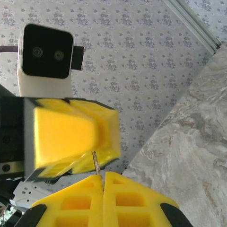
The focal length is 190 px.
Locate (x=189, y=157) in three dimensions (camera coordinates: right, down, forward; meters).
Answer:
(0.214, 0.123, 0.533)

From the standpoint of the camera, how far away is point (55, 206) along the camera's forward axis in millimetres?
62

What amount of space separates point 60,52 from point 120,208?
0.142 metres

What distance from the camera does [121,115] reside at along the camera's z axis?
0.786 m

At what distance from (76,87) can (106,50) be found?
18.7cm

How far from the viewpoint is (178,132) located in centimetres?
63.4

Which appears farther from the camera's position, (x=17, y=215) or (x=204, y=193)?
(x=17, y=215)

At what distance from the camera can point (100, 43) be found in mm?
717

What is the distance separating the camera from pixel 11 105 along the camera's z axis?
0.141 metres

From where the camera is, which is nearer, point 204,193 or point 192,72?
point 204,193

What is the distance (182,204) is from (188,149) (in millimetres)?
160

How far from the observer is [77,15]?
0.678 meters

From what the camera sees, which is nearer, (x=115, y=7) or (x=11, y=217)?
(x=115, y=7)

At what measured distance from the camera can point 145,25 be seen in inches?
29.58

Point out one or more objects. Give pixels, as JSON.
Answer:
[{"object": "thin metal key", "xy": [96, 163]}]

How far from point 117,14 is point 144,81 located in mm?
282

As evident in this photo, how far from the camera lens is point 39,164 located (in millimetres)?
96

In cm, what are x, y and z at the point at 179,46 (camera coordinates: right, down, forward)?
(28.0, -28.5, 80.4)
